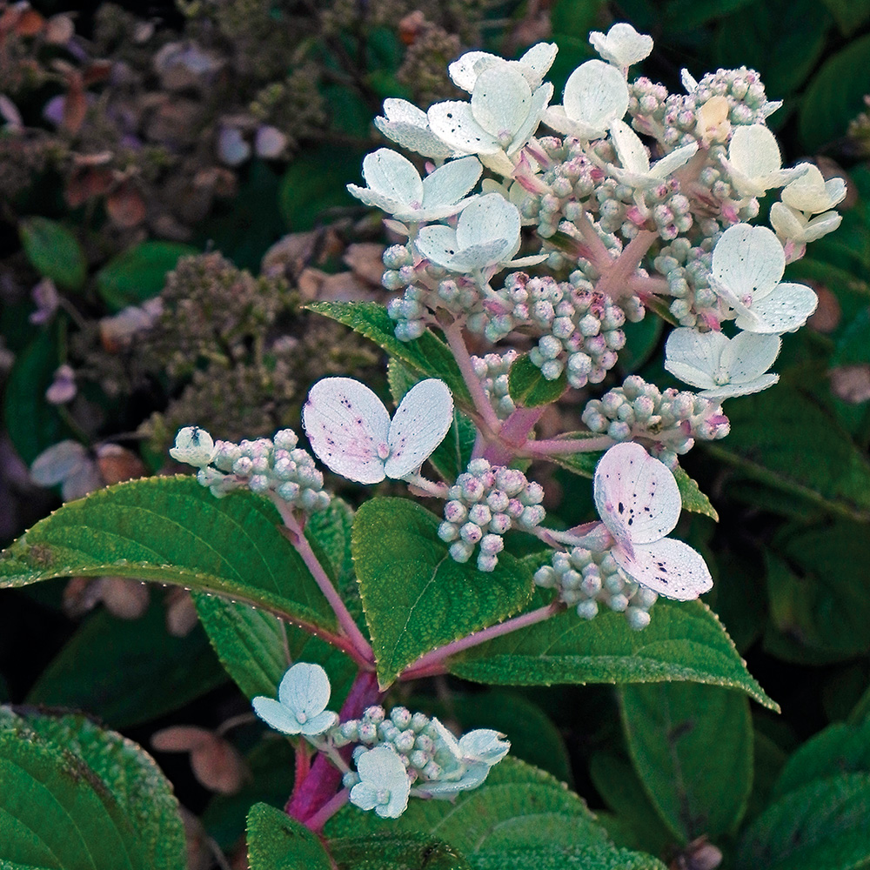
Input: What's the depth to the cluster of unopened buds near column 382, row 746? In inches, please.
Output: The depth is 11.8 inches.
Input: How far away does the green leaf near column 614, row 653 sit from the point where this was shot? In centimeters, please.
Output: The depth is 32.3 centimeters.
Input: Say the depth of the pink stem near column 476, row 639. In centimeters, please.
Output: Around 31.7 centimeters.
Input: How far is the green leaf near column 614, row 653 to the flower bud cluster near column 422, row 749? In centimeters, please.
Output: 4.7 centimeters
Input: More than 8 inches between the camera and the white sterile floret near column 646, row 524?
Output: Yes
